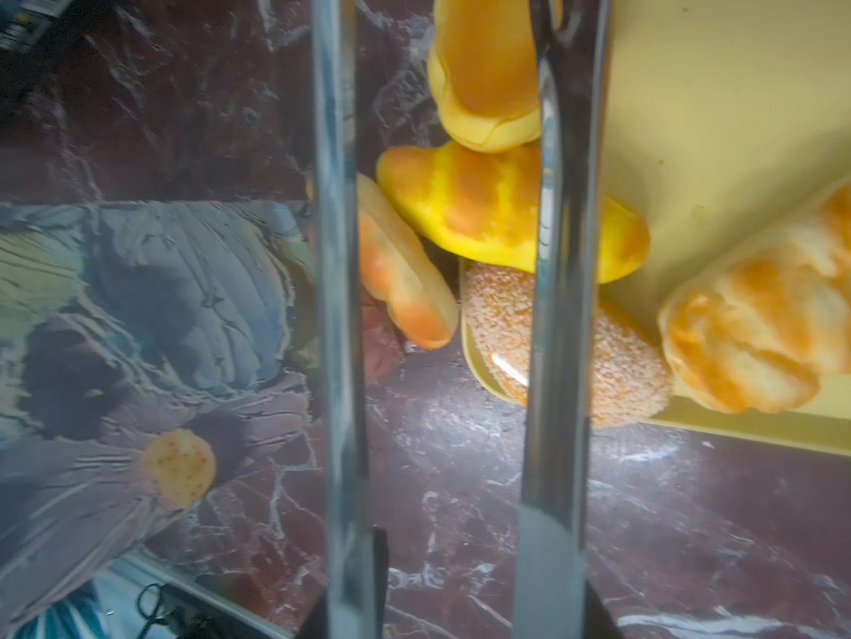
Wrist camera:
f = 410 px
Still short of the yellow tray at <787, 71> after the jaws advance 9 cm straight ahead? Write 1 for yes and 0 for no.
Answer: 1
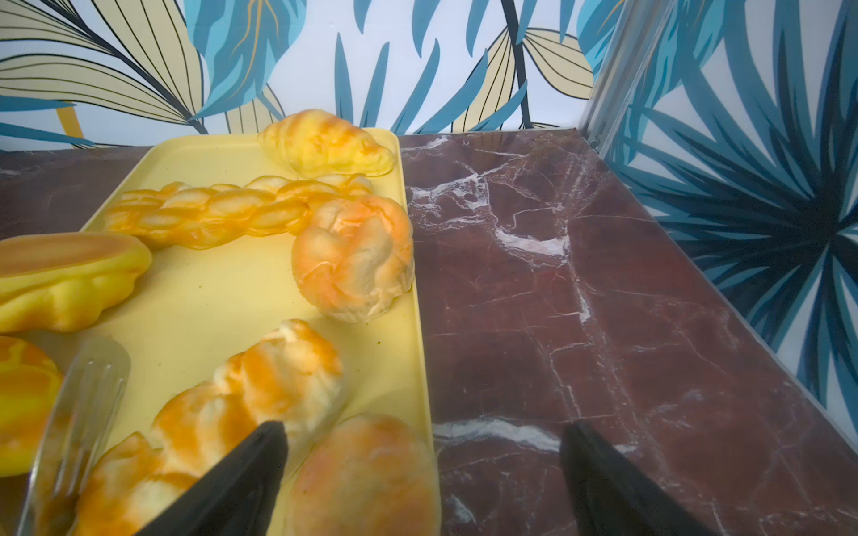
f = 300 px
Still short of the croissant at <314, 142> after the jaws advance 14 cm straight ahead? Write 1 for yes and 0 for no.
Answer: 1
